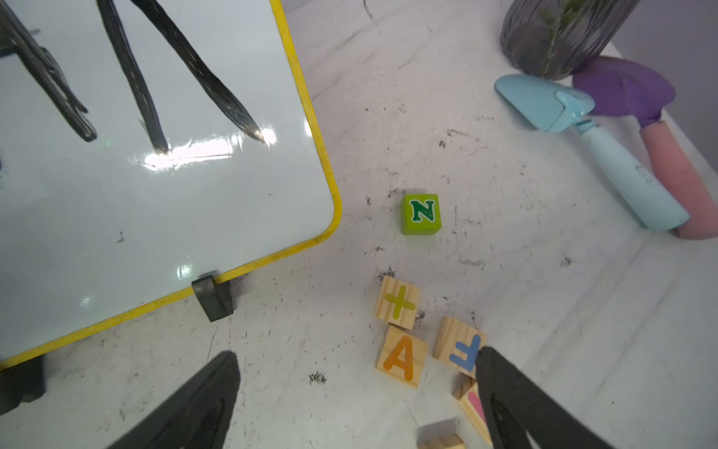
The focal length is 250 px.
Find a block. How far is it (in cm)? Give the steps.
Position in the image: (402, 356)
Edge pixels: (381, 349), (424, 363)
Apparent size = √((424 − 381)² + (363 − 349)²) = 45 px
Actual size ≈ 3.1 cm
Distance from the camera = focal length × actual size / apparent size = 250 × 3.1 / 45 = 17.2 cm
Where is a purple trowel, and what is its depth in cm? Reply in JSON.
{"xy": [629, 89], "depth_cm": 25.1}
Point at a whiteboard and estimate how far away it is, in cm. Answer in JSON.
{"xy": [120, 220], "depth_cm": 15.5}
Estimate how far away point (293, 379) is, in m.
0.186
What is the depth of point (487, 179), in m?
0.244
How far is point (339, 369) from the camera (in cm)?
18.9
